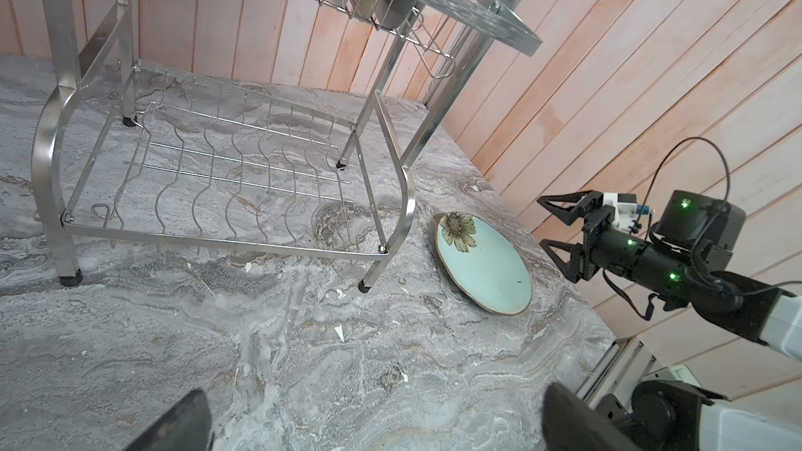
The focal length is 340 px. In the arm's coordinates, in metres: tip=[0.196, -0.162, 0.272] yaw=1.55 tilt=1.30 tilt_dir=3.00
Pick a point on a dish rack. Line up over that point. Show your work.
Dish rack: at (47, 122)
Spot straight below the gripper: below the image
Error right in the image: about -0.205 m
Error up in the image: about 0.188 m
Image right, in the arm's axes = (cos(yaw), sin(yaw)) = (cos(1.55), sin(1.55)) = (0.021, 1.000)
Image up, in the arm's axes = (-sin(yaw), cos(yaw)) = (-1.000, 0.021)
Move = error right * image right + error up * image up = -0.205 * (0.021, 1.000) + 0.188 * (-1.000, 0.021) = (-0.192, -0.201) m
New position = tip + move = (0.196, -0.162) + (-0.192, -0.201) = (0.004, -0.363) m
Length of the move = sqrt((-0.192)^2 + (-0.201)^2) = 0.278 m
Already lined up (within 0.02 m)? 0.278 >= 0.02, so no
